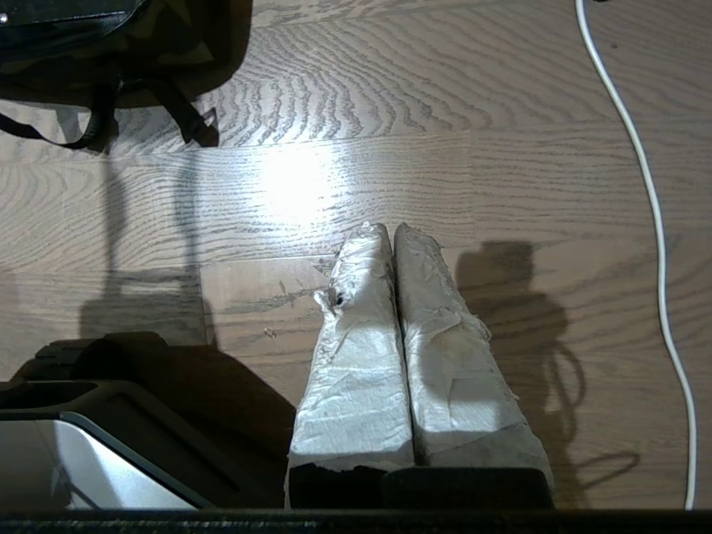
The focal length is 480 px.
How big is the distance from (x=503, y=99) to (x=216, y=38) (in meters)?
0.313

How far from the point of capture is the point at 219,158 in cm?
54.9

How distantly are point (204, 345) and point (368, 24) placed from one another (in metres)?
0.413

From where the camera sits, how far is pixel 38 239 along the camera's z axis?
0.569 metres

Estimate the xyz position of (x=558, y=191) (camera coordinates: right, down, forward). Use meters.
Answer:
(0.223, -0.083, 0.531)

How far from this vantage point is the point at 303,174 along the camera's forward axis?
21.49 inches

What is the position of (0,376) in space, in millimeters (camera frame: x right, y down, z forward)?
(-450, 138, 592)

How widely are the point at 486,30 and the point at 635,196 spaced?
24.3 cm

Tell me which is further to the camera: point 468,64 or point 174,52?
point 468,64

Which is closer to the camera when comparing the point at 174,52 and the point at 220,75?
the point at 174,52

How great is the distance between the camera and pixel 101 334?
22.76 inches

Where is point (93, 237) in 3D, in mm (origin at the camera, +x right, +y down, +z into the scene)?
(-314, -35, 565)

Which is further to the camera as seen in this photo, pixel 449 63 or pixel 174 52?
pixel 449 63

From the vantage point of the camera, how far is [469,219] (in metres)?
0.540

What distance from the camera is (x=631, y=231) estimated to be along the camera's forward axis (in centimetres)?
53.2

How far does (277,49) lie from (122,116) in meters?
0.196

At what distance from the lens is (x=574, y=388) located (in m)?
0.559

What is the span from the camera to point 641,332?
0.547 m

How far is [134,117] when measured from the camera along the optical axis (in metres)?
0.548

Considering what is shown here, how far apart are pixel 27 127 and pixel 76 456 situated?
1.090 ft

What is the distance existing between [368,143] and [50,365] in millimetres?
399
